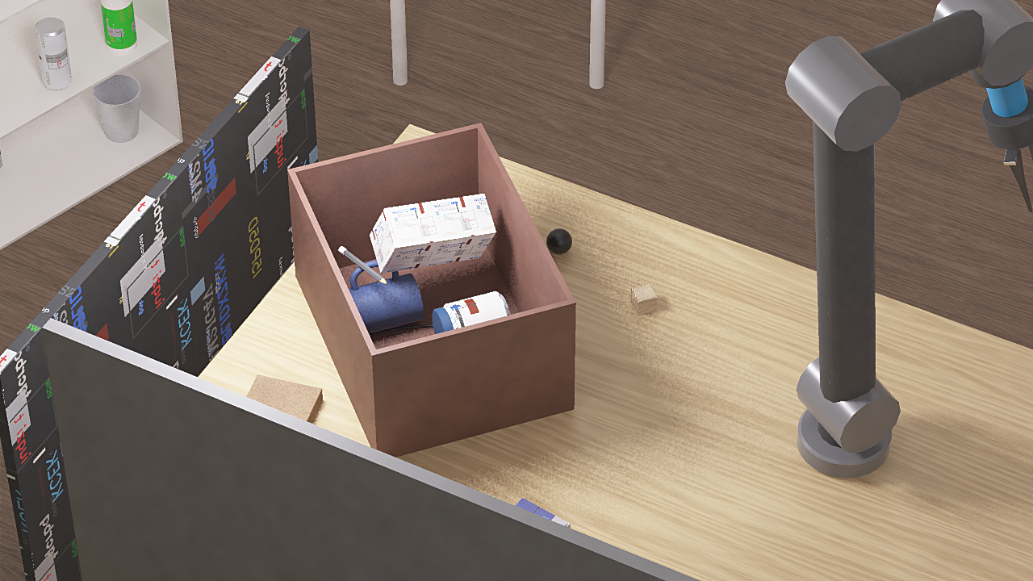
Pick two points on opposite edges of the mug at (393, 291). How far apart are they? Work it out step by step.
Physical size ~ 9.6 cm
Edge pixels: (354, 302), (417, 286)
Size in the image = sqrt((417 - 354)**2 + (302 - 286)**2) = 65 px
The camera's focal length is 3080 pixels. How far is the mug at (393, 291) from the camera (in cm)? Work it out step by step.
Depth = focal length * physical size / size in the image = 3080 * 9.6 / 65 = 454.9 cm
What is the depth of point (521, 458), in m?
4.394
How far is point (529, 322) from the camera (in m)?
4.300
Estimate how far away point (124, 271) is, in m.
4.597
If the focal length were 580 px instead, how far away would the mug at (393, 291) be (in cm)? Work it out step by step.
Depth = focal length * physical size / size in the image = 580 * 9.6 / 65 = 85.7 cm
